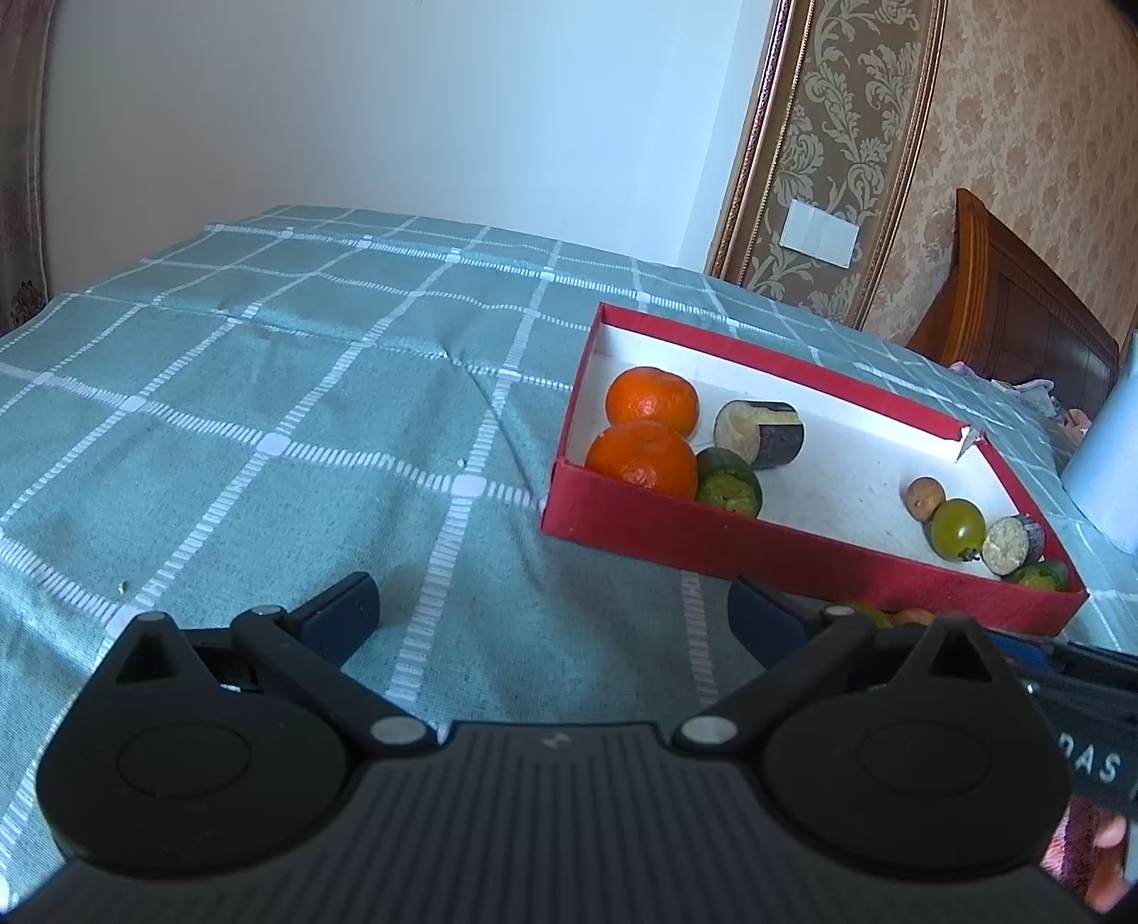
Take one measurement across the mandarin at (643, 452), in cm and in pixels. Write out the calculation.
Actual size ~ 4.0 cm
Endpoints: (595, 439), (697, 467)
Apparent size = sqrt((697 - 595)**2 + (467 - 439)**2) = 106 px
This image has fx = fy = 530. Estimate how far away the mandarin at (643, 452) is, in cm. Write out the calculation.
Distance from the camera = focal length * actual size / apparent size = 530 * 4.0 / 106 = 20.0 cm
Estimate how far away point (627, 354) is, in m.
0.337
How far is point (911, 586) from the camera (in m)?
0.175
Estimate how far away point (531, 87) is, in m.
0.679
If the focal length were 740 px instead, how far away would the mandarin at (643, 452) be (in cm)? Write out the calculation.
Distance from the camera = focal length * actual size / apparent size = 740 * 4.0 / 106 = 27.9 cm
